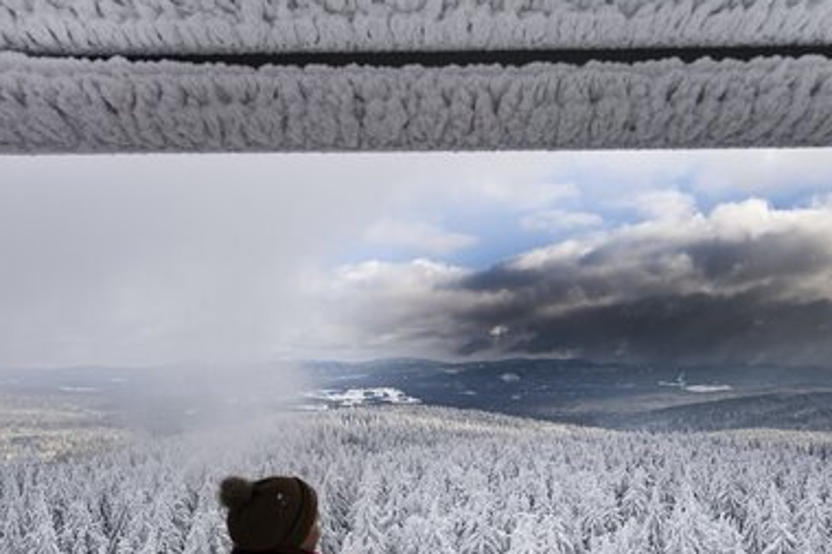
- the brown knit hat measured width (feet): 0.8
- the brown knit hat camera distance (feet): 8.9
